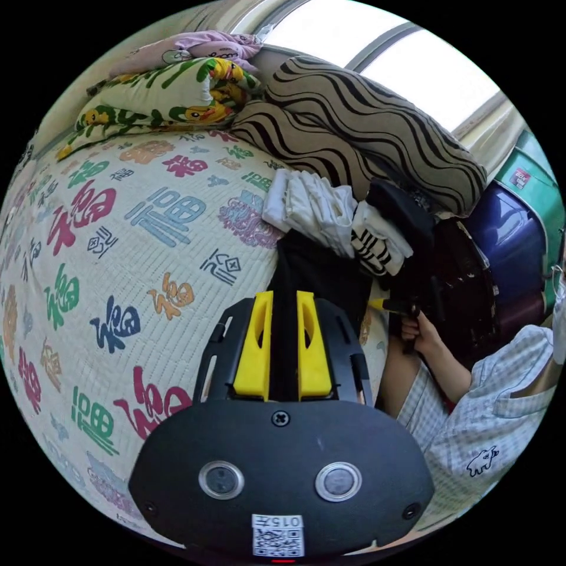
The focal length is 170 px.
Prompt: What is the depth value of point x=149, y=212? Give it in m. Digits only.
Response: 0.277

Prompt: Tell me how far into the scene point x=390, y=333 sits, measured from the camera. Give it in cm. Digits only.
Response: 49.6

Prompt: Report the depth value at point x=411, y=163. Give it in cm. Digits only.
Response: 47.8

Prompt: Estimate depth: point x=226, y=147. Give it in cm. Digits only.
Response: 51.8

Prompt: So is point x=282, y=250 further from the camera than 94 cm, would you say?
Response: no

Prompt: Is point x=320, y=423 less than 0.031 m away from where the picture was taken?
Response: no

